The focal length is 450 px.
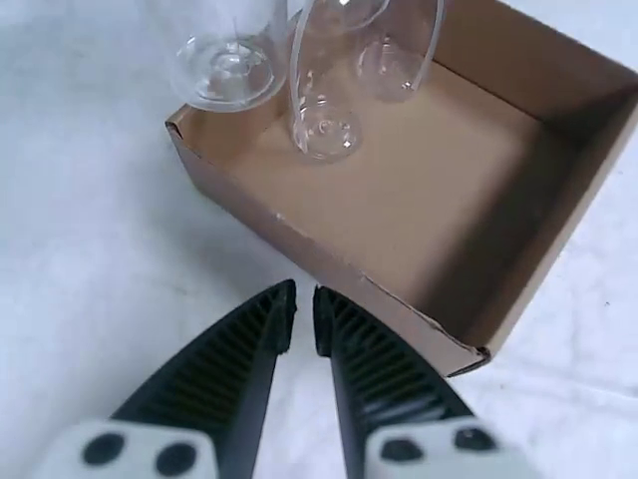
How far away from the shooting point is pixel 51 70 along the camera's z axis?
275 millimetres

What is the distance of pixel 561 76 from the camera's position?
25.2cm

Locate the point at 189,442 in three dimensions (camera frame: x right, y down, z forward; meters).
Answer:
(-0.022, 0.033, 0.074)

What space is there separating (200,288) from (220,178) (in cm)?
5.6

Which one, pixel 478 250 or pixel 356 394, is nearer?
pixel 356 394

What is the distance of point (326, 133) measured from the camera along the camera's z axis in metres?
0.273

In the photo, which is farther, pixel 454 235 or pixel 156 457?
pixel 454 235

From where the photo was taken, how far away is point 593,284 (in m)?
0.230

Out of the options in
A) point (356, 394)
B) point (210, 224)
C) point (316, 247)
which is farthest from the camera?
point (210, 224)

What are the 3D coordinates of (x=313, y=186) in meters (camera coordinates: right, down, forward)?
(-0.008, -0.031, 0.259)

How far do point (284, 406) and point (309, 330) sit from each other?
0.120ft

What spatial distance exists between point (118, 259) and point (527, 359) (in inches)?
8.01

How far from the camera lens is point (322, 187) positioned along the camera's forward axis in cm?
26.0

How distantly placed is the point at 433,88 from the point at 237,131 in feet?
0.427

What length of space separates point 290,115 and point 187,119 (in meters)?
0.081

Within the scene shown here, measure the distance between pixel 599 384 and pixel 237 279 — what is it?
0.178m

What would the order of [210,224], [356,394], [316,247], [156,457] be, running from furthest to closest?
[210,224], [316,247], [356,394], [156,457]

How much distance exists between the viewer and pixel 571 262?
23.5cm

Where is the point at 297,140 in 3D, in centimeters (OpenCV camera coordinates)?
(-1.8, -6.0, 27.1)

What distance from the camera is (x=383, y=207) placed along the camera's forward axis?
257 mm

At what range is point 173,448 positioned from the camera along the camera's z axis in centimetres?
7.3

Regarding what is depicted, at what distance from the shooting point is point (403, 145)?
0.897ft

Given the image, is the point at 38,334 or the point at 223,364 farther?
the point at 38,334
